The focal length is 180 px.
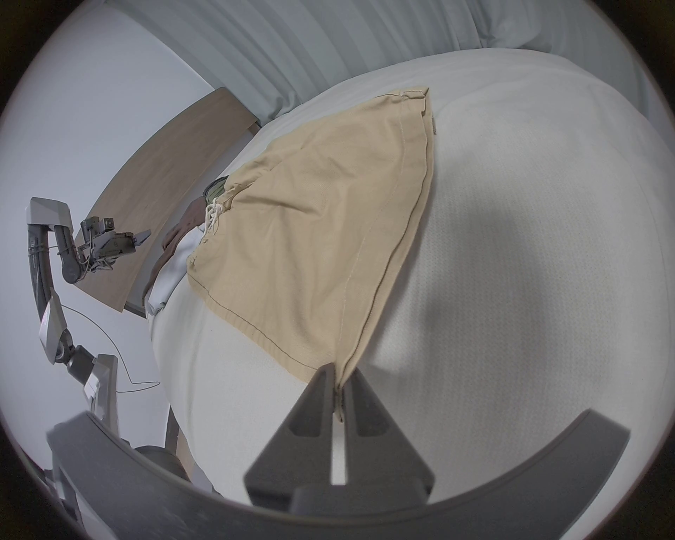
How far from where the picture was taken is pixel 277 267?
154mm

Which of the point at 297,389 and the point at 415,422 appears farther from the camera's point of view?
the point at 297,389

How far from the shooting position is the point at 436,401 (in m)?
0.067

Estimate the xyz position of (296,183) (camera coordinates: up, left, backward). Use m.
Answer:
(0.093, 0.043, -0.180)

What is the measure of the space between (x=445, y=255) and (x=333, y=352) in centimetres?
8.5

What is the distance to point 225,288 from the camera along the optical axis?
19.1cm

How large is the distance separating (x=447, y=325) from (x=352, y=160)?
14.7cm

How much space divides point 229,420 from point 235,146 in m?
1.431

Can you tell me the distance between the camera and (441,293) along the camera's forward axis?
0.088 meters

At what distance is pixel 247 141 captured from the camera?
3.443 ft

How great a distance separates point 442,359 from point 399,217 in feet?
0.272

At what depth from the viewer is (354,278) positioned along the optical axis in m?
0.105

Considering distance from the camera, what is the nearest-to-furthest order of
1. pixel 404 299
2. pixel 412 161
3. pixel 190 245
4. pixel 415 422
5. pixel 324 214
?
pixel 415 422
pixel 404 299
pixel 412 161
pixel 324 214
pixel 190 245

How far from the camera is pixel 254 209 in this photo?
0.239 m

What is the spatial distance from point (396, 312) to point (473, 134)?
176 millimetres

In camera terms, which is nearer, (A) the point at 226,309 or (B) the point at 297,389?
(B) the point at 297,389

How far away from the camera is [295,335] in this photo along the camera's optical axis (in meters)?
0.115

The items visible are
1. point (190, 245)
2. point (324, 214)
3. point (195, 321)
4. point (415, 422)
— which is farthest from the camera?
point (190, 245)

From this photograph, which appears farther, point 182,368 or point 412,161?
point 182,368

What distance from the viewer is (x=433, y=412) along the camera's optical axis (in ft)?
0.215

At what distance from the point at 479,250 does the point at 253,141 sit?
1.242 meters

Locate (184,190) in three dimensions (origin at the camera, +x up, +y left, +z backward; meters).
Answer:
(0.450, 0.839, -0.768)

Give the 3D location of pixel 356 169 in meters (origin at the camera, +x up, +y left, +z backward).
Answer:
(0.089, -0.018, -0.146)
